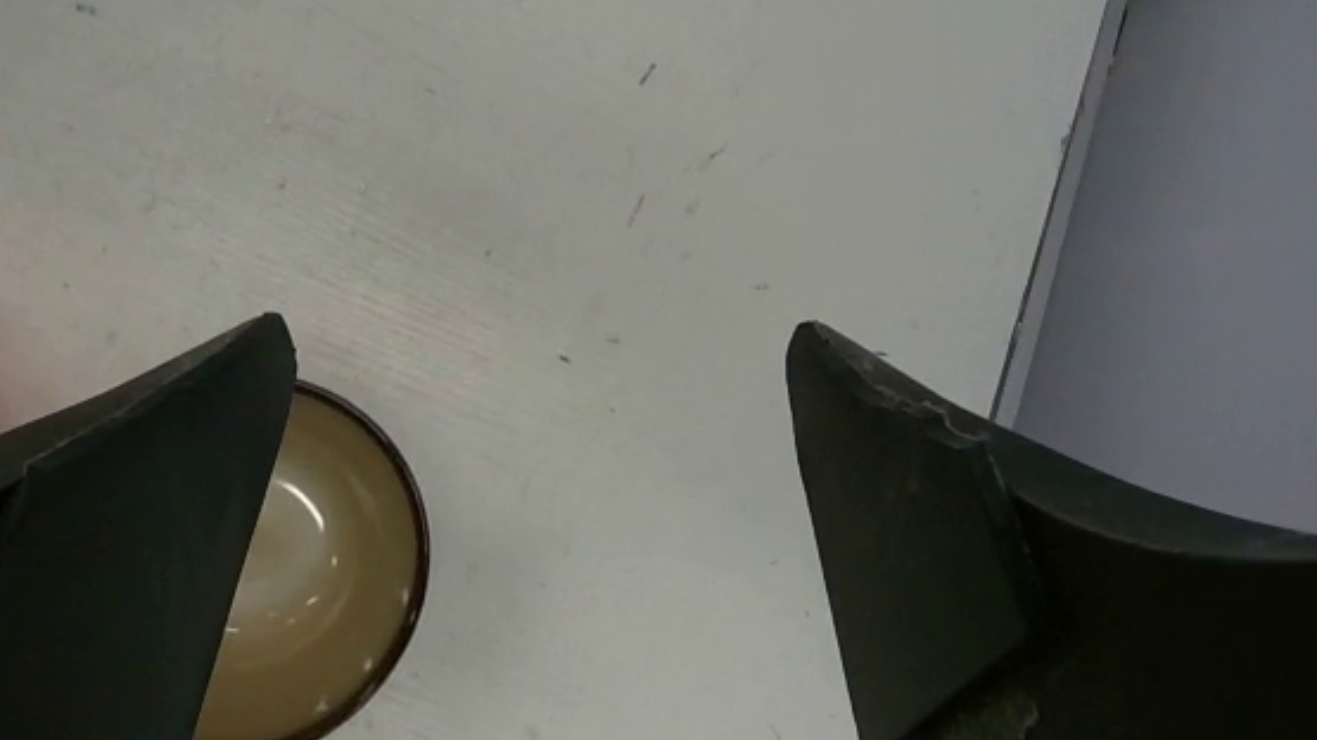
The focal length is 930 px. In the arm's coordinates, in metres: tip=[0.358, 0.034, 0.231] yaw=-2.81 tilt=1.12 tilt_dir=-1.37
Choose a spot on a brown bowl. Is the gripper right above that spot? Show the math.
Brown bowl: pixel (304, 608)
Spot straight below the gripper: (407, 402)
Offset right in the image ≈ -0.033 m
Offset up in the image ≈ -0.071 m
Image right, in the arm's axes = (cos(yaw), sin(yaw)) = (cos(-2.81), sin(-2.81)) = (-0.946, -0.326)
Image up, in the arm's axes = (-sin(yaw), cos(yaw)) = (0.326, -0.946)
Move = offset right * image right + offset up * image up = -0.033 * (-0.946, -0.326) + (-0.071) * (0.326, -0.946) = (0.008, 0.078) m
New position = tip + move = (0.358, 0.034) + (0.008, 0.078) = (0.366, 0.112) m
Distance to move = sqrt(0.008^2 + 0.078^2) = 0.078 m
Lined up (within 0.02 m)? 0.078 >= 0.02, so no
